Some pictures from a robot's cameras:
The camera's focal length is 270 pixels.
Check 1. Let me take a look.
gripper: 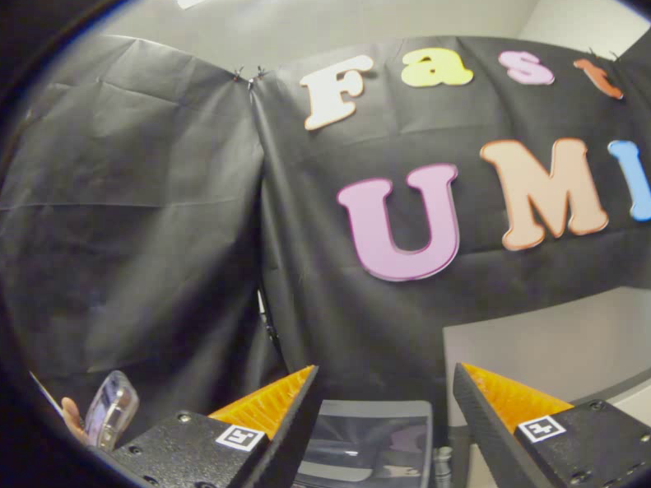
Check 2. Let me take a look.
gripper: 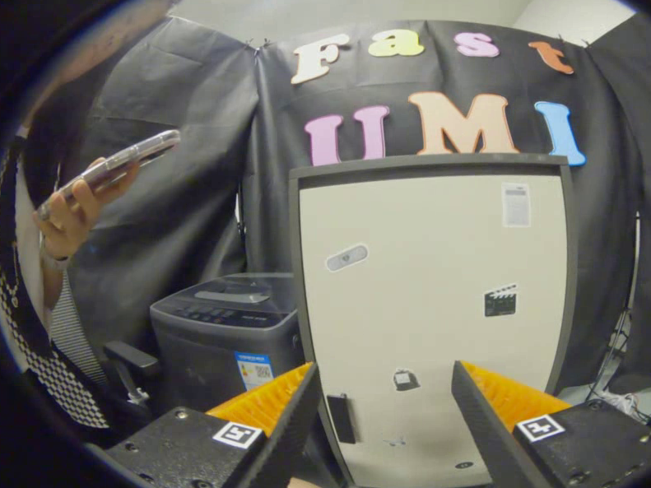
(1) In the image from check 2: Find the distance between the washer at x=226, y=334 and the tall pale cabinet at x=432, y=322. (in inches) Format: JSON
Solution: {"answer_in": 11.1}
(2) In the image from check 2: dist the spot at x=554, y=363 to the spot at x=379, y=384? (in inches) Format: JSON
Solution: {"answer_in": 9.6}
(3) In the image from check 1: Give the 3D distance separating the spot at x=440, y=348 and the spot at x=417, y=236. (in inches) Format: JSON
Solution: {"answer_in": 12.8}
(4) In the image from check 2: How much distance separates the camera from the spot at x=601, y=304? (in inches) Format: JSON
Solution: {"answer_in": 20.6}
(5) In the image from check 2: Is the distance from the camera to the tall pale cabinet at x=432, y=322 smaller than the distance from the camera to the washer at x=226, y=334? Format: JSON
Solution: {"answer": true}
